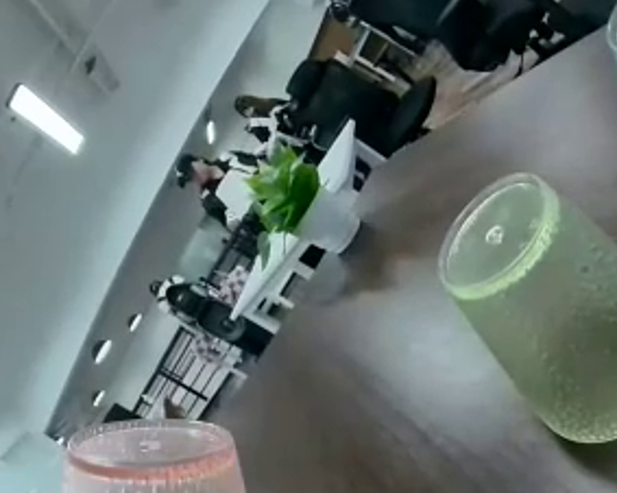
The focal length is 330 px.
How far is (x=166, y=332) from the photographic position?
531.9cm

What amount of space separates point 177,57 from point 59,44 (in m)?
1.772

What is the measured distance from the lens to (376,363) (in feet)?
1.117

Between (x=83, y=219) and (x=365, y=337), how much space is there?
15.038 ft

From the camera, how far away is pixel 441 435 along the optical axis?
213mm

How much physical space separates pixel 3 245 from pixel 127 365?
3.120m

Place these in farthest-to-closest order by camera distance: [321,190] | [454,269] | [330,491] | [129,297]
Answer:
[129,297]
[321,190]
[330,491]
[454,269]

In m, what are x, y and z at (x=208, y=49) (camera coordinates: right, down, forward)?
(-1.163, -2.856, 4.522)

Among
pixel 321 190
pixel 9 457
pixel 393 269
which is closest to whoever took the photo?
pixel 393 269

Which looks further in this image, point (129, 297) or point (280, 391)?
point (129, 297)

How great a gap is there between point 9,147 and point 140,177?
5.658ft

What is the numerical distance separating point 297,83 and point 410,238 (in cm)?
225.1

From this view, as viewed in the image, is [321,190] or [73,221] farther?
[73,221]

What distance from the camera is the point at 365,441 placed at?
269 millimetres

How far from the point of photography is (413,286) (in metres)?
0.373

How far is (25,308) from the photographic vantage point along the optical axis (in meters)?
3.421

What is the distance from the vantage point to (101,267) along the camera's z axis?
3865mm

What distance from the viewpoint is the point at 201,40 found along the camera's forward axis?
4495 millimetres

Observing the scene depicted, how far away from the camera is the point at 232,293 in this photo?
3.149 m

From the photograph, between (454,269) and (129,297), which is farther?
(129,297)

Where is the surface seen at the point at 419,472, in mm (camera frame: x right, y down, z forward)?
(87, 141, 202)

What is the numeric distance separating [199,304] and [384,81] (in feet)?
14.243

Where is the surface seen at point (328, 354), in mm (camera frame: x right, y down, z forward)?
(32, 140, 445)
